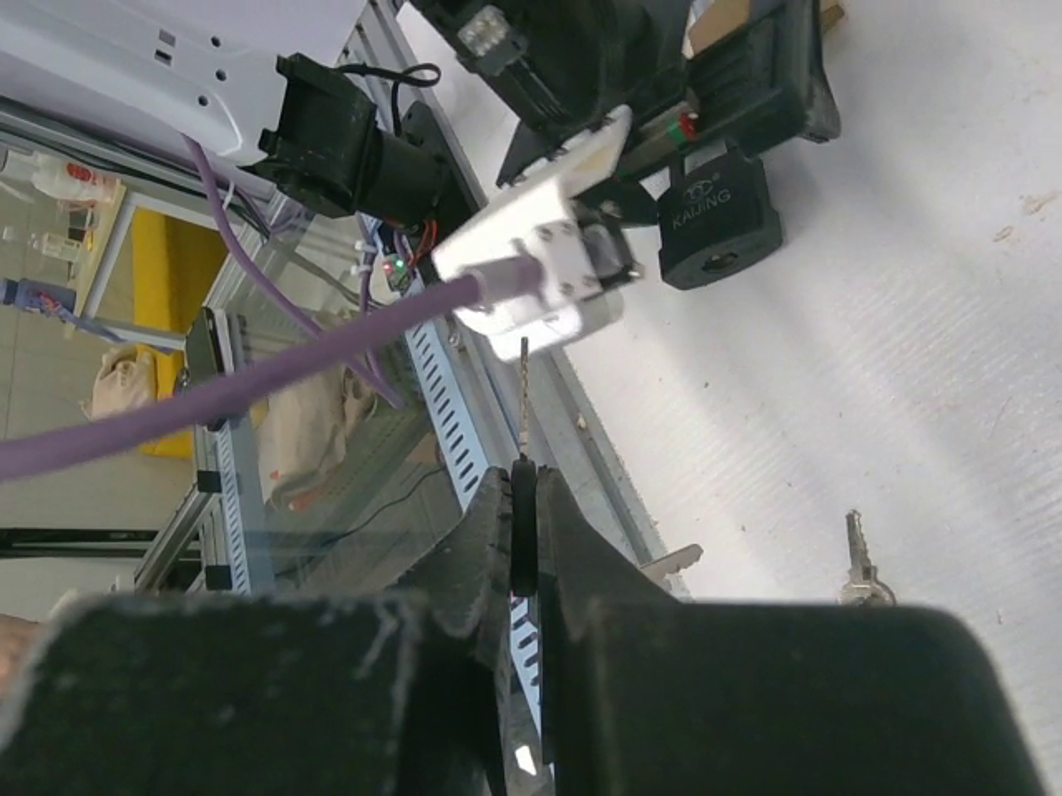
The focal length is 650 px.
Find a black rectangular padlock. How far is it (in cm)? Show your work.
Location: (720, 224)
Edge pixels: (662, 239), (769, 198)
Apparent size = √((769 - 662)² + (239 - 198)²) = 115 px
Real size ≈ 5.1 cm
Distance from the camera = focal length · real size / apparent size = 650 · 5.1 / 115 = 28.8 cm
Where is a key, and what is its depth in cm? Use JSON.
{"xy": [865, 589], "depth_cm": 24.8}
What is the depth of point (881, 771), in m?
0.029
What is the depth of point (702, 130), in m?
0.196
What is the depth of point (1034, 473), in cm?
21.8
